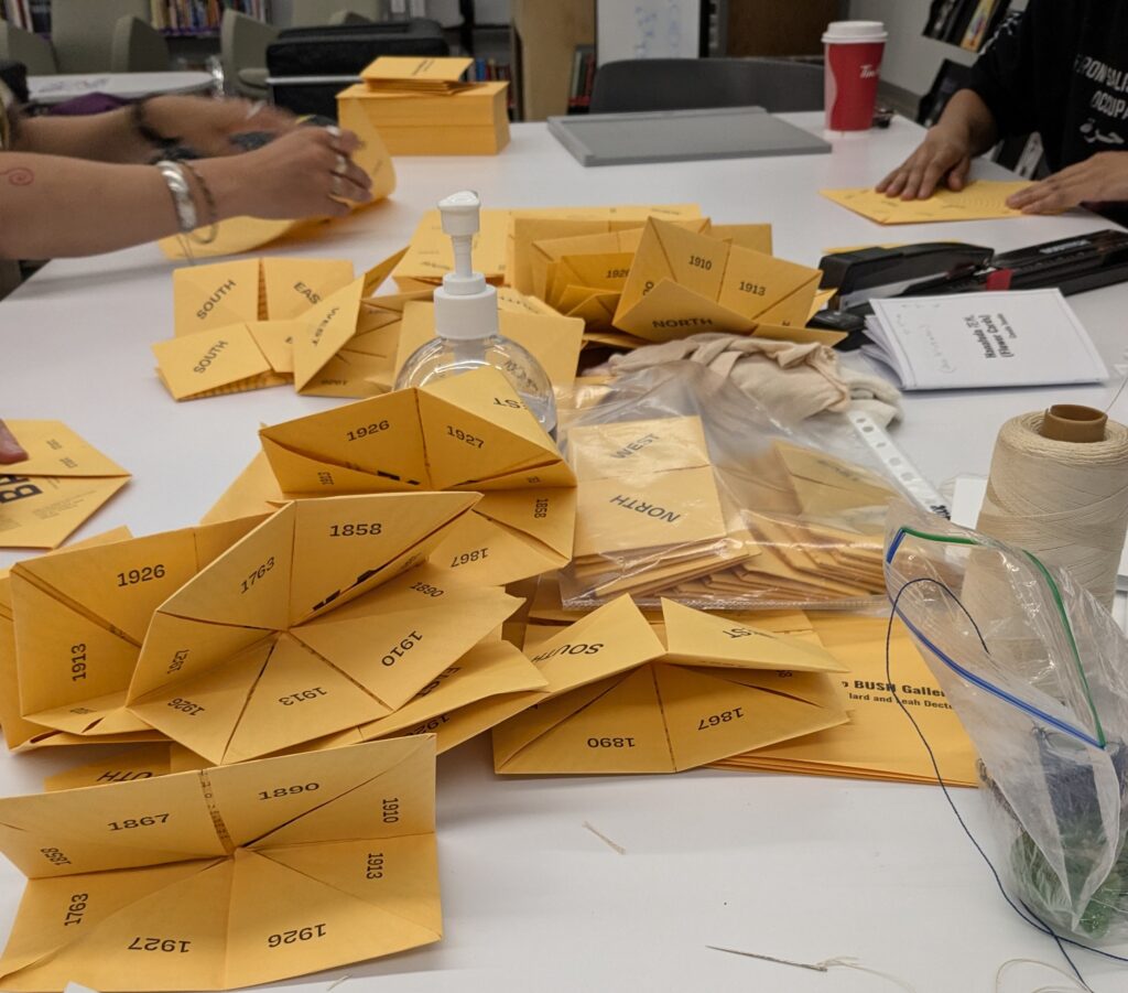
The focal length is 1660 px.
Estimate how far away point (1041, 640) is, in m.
0.74
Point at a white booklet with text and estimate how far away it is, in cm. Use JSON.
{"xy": [982, 340], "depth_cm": 119.4}
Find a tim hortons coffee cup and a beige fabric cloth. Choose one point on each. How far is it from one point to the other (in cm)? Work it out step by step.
Tim hortons coffee cup: at (852, 73), depth ≈ 199.5 cm
Beige fabric cloth: at (776, 375), depth ≈ 110.5 cm
Difference across the image ≈ 47.6 cm
Depth difference = 199.5 − 110.5 = 89.0 cm
Straight-line distance = √(difference across the image² + depth difference²) = √(47.6² + 89.0²) = 100.9 cm
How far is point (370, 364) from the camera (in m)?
1.20
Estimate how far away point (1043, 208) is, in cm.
158.6
